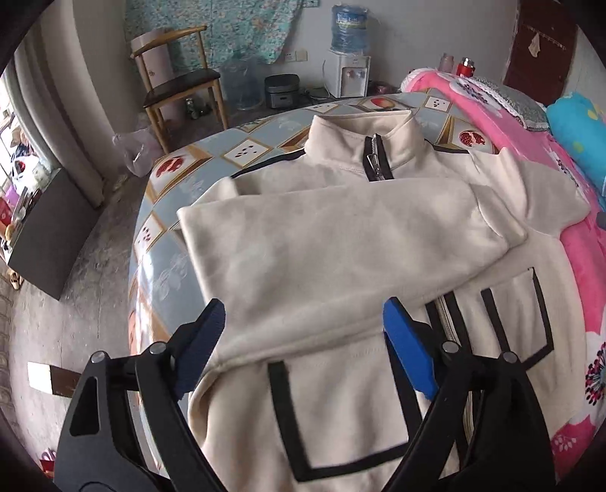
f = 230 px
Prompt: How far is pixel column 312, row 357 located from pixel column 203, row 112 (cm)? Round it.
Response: 181

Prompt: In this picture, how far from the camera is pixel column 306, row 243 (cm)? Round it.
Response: 25

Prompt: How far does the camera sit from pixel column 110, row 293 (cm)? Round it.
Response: 71

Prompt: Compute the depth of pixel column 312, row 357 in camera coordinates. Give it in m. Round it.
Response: 0.18

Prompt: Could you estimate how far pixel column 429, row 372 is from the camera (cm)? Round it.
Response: 6

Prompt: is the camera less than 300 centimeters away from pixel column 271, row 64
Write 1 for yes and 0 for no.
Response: 1

